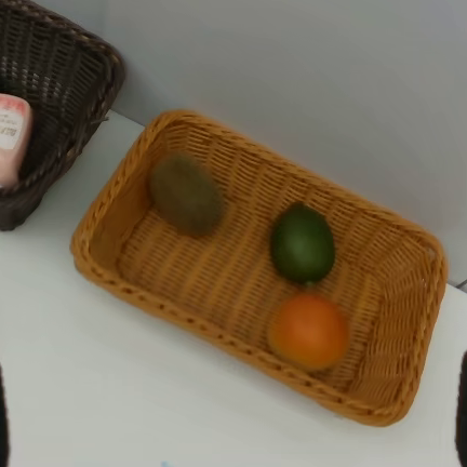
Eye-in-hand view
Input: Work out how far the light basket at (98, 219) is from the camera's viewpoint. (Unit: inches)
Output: 20.9 inches
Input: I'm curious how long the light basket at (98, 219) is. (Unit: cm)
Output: 29.9 centimetres
